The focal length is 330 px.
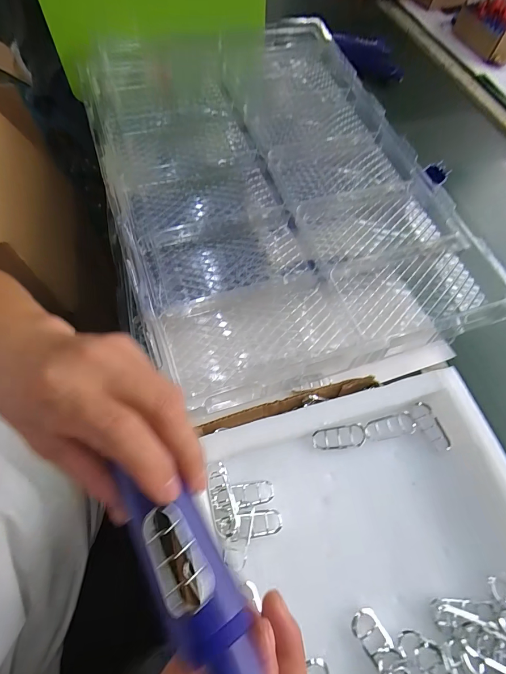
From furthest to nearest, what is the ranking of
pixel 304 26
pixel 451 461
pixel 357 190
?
pixel 304 26 → pixel 357 190 → pixel 451 461

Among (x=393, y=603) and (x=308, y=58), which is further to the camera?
(x=308, y=58)

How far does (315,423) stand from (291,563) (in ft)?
0.392

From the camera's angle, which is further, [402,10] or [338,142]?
[402,10]

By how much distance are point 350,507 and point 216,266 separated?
0.954 ft

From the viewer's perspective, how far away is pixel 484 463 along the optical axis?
0.956 feet

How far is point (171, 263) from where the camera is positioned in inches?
15.85

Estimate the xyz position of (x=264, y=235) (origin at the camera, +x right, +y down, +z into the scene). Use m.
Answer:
(0.015, -0.126, 0.417)

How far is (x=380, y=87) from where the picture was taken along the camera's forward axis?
0.726 m

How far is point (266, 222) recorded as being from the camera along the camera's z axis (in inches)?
16.95

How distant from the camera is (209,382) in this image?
1.095 feet

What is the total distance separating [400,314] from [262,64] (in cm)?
47.9

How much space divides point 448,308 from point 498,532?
0.770ft

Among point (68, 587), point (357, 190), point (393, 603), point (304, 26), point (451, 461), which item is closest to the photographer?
point (393, 603)

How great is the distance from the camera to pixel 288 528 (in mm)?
279

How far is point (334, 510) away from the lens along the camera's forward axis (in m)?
0.289

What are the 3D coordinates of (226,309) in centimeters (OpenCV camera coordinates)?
(-3.0, -3.0, 37.2)

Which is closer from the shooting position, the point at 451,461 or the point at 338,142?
the point at 451,461

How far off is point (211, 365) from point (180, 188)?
0.265m

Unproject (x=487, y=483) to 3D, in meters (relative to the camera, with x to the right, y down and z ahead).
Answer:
(0.211, 0.133, 0.286)

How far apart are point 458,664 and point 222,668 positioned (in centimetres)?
21.4

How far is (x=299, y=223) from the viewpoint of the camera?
0.440 meters

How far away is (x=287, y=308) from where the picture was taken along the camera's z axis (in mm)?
375
